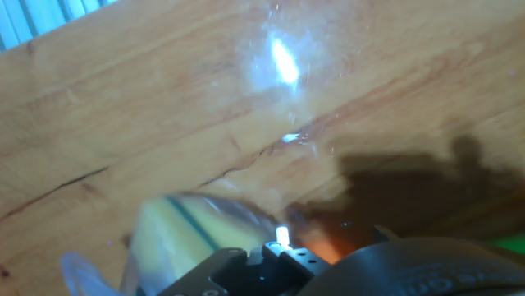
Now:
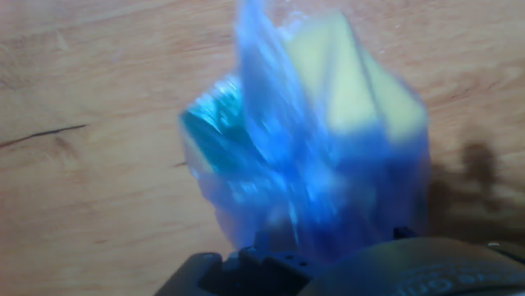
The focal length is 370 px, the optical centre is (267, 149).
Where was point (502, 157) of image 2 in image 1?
[482, 123]
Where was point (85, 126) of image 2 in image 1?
[107, 168]
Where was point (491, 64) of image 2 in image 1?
[456, 44]
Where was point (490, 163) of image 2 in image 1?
[473, 130]
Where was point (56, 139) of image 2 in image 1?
[83, 185]
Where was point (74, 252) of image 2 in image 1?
[116, 284]
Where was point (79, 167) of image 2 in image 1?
[108, 205]
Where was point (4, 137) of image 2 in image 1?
[34, 192]
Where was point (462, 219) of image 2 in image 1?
[458, 184]
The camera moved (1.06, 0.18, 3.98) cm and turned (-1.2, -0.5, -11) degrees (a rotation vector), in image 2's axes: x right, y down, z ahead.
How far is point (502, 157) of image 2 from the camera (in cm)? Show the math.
Match in image 1: (482, 123)
Lens distortion: small
Without the rotation = (482, 123) rotated by (1.2, 0.5, 11) degrees = (488, 157)
Parallax in x = 488 - 502 = -14 px
Pixels from centre = 488 - 267 = 221 px
Depth = (focal length × move right - pixels from centre × move ahead) / parallax = (370 × 1.06 - 221 × 3.98) / (-14) = (392.2 - 879.58) / (-14) = -487.38 / (-14) = 34.8 cm
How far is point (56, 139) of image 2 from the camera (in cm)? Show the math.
Match in image 1: (83, 185)
Lens distortion: small
Without the rotation = (83, 185) rotated by (1.2, 0.5, 11) degrees = (84, 142)
Parallax in x = 84 - 56 = 28 px
Pixels from centre = 84 - 267 = -183 px
Depth = (focal length × move right - pixels from centre × move ahead) / parallax = (370 × 1.06 - (-183) × 3.98) / 28 = (392.2 - (-728.34)) / 28 = 1120.54 / 28 = 40.0 cm
